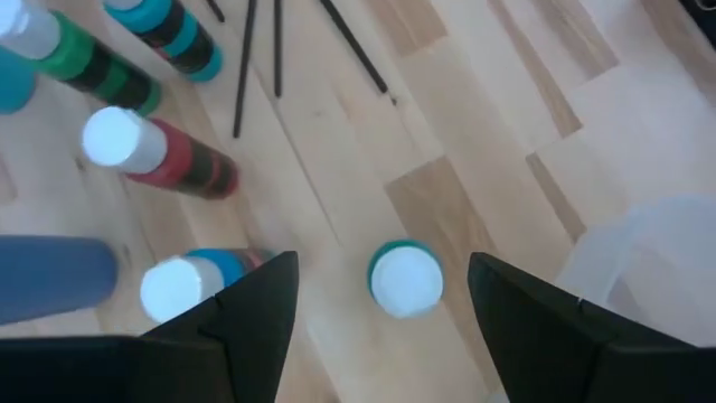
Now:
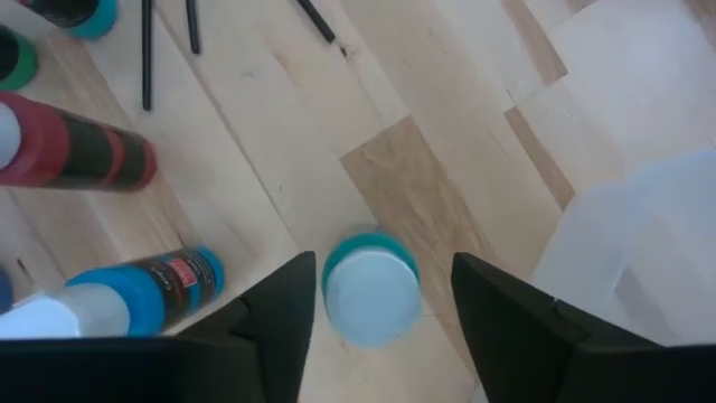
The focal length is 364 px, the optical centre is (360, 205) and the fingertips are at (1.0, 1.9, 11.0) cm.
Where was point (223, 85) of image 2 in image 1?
[295, 122]
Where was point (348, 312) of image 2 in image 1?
[386, 292]
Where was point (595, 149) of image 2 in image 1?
[605, 192]
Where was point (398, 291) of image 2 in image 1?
[426, 284]
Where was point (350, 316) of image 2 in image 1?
[388, 294]
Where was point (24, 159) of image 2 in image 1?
[163, 166]
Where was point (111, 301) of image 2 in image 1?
[216, 271]
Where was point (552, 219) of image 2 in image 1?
[564, 249]
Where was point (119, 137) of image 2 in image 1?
[217, 156]
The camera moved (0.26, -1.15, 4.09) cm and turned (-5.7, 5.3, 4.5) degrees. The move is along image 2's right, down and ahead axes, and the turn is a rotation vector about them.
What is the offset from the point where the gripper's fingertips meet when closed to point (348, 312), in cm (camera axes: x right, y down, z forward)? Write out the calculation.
In image 1: (386, 292)
Lens distortion: small
With the camera's turn undone = (386, 292) rotated by (5.7, -5.3, -4.5) degrees = (357, 253)
Parallax in y = 253 − 312 = -59 px
Pixels from centre = 253 − 205 = 48 px
Depth = (focal length × move down − pixels from centre × move ahead) ÷ parallax = (364 × (-1.15) − 48 × 4.09) ÷ (-59) = (-418.6 − 196.32) ÷ (-59) = -614.92 ÷ (-59) = 10.4 cm
Right of the camera = (x − centre x) × depth ÷ focal length = (348 − 360) × 10.4 ÷ 364 = -0.3 cm
Down from the camera = (y − centre y) × depth ÷ focal length = (312 − 205) × 10.4 ÷ 364 = 3.1 cm
From the fingertips = (right, down, depth) − fingertips = (-0.3, 3.1, 10.4) − (1.0, 1.9, 11.0) = (-1.3, 1.2, -0.6) cm
Between the fingers? yes
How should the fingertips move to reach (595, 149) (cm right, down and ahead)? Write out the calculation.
In image 1: (605, 192)
Lens distortion: small
With the camera's turn undone = (605, 192) rotated by (5.7, -5.3, -4.5) degrees = (558, 140)
Parallax in x = 558 − 595 = -37 px
Pixels from centre = 558 − 360 = 198 px
Depth = (focal length × move right − pixels from centre × move ahead) ÷ parallax = (364 × 0.26 − 198 × 4.09) ÷ (-37) = (94.64 − 809.82) ÷ (-37) = -715.18 ÷ (-37) = 19.3 cm
Right of the camera = (x − centre x) × depth ÷ focal length = (595 − 360) × 19.3 ÷ 364 = 12.5 cm
Down from the camera = (y − centre y) × depth ÷ focal length = (149 − 205) × 19.3 ÷ 364 = -3.0 cm
From the fingertips = (right, down, depth) − fingertips = (12.5, -3.0, 19.3) − (1.0, 1.9, 11.0) = (11.5, -4.9, 8.3) cm
Between the fingers? no
